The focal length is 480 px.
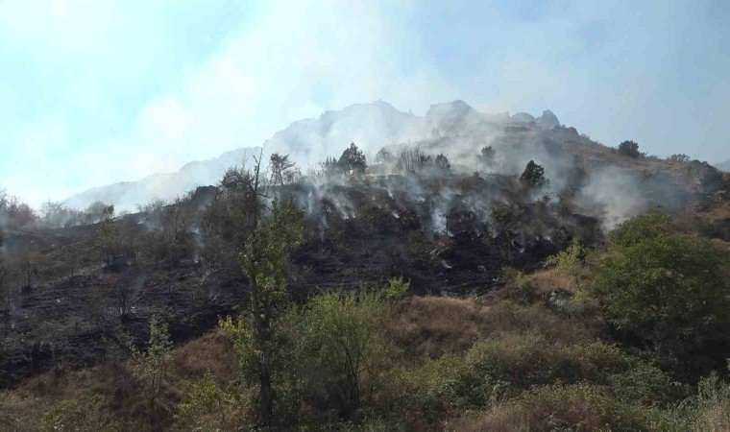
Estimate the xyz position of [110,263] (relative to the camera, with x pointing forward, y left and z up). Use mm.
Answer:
(30812, 16321, -3054)

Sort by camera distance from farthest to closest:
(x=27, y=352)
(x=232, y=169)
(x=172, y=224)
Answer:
1. (x=172, y=224)
2. (x=27, y=352)
3. (x=232, y=169)

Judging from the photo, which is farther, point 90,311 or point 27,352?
point 90,311

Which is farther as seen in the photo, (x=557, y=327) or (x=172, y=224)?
(x=172, y=224)

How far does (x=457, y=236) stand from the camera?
116 feet

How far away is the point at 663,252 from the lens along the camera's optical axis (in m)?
16.5

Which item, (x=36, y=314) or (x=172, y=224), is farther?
(x=172, y=224)

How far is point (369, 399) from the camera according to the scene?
1308 cm

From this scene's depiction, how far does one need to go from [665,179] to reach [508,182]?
648 inches

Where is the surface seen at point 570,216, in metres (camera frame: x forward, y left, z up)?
(39.00, -16.67, -0.04)

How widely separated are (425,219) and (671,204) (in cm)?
2264

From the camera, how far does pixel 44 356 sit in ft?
61.2

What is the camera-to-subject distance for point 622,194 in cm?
4659

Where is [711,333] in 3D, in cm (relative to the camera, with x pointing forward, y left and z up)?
(1582, -1142, -388)

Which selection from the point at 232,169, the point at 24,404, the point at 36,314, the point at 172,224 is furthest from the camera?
the point at 172,224

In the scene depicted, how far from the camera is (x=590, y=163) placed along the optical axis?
2329 inches

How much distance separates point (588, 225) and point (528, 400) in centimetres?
3038

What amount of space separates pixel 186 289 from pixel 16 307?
7.73 m

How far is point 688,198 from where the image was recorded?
1716 inches

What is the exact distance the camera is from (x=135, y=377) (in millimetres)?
16000

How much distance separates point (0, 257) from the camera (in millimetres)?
24641

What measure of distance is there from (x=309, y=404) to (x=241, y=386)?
1844mm

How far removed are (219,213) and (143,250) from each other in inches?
218
